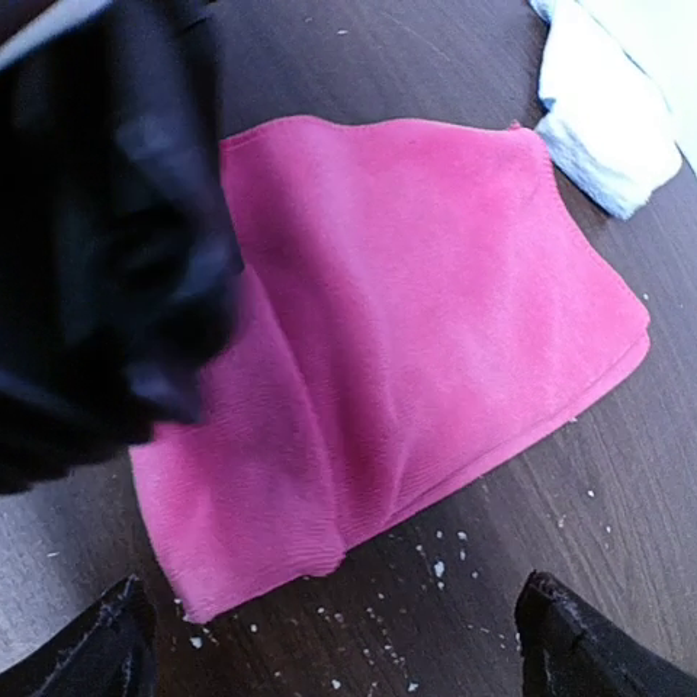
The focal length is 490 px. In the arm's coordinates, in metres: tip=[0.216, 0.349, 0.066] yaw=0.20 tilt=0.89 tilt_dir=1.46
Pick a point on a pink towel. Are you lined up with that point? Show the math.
Pink towel: at (433, 315)
Spot straight below the gripper: (275, 590)
Gap right in the picture ≈ 0.050 m
Gap up in the picture ≈ 0.093 m
Picture right, in the arm's axes = (cos(yaw), sin(yaw)) = (cos(0.20), sin(0.20)) = (0.980, 0.199)
Picture up, in the arm's axes = (-sin(yaw), cos(yaw)) = (-0.199, 0.980)
Move = gap right * picture right + gap up * picture up = 0.050 * (0.980, 0.199) + 0.093 * (-0.199, 0.980) = (0.030, 0.101) m
Goal = tip + move = (0.216, 0.349) + (0.030, 0.101) = (0.246, 0.450) m
Length of the move = sqrt(0.030^2 + 0.101^2) = 0.105 m
Lined up (within 0.02 m)? 0.105 >= 0.02, so no
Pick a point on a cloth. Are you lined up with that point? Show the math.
Cloth: at (604, 129)
Spot straight below the gripper: (275, 590)
Gap right in the picture ≈ 0.192 m
Gap up in the picture ≈ 0.242 m
Picture right, in the arm's axes = (cos(yaw), sin(yaw)) = (cos(0.20), sin(0.20)) = (0.980, 0.199)
Picture up, in the arm's axes = (-sin(yaw), cos(yaw)) = (-0.199, 0.980)
Move = gap right * picture right + gap up * picture up = 0.192 * (0.980, 0.199) + 0.242 * (-0.199, 0.980) = (0.140, 0.275) m
Goal = tip + move = (0.216, 0.349) + (0.140, 0.275) = (0.356, 0.624) m
Length of the move = sqrt(0.140^2 + 0.275^2) = 0.309 m
Lined up (within 0.02 m)? 0.309 >= 0.02, so no
